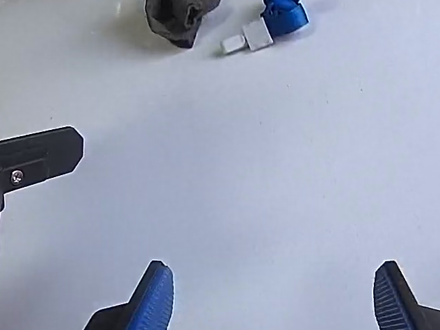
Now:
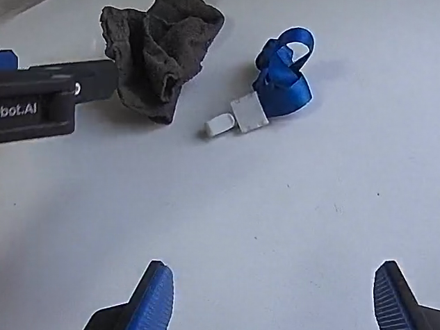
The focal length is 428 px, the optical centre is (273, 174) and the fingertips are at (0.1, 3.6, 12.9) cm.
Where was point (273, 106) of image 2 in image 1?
[276, 27]
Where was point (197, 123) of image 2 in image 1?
[214, 45]
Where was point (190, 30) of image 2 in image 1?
out of view
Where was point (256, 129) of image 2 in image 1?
[262, 48]
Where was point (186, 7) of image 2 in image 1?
out of view
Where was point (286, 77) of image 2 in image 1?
[287, 4]
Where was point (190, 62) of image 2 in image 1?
out of view
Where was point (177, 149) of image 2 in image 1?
[196, 66]
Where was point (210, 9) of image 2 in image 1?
out of view
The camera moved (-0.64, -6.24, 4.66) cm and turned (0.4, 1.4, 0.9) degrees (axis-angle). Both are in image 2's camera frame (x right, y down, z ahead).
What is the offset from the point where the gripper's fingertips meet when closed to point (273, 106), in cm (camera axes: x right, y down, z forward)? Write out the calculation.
Same point in image 1: (276, 27)
Lens distortion: too large to triangulate
Depth by eye: about 24.4 cm
Right of the camera = (x - centre x) * depth / focal length = (273 - 273) * 24.4 / 428 = 0.0 cm
Down from the camera = (y - centre y) * depth / focal length = (106 - 174) * 24.4 / 428 = -3.9 cm
From the fingertips = (right, down, depth) - fingertips = (0.0, -3.9, 24.4) - (0.1, 3.6, 12.9) = (-0.1, -7.5, 11.5) cm
Between the fingers? no
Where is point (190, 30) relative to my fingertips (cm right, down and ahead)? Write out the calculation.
Same point in image 1: out of view, so can't triangulate
Depth by eye: about 28.6 cm
Right of the camera: about -5.8 cm
Down from the camera: about -10.1 cm
From the fingertips = (right, down, depth) - fingertips = (-5.8, -10.1, 28.6) - (0.1, 3.6, 12.9) = (-5.9, -13.7, 15.7) cm
Between the fingers? no
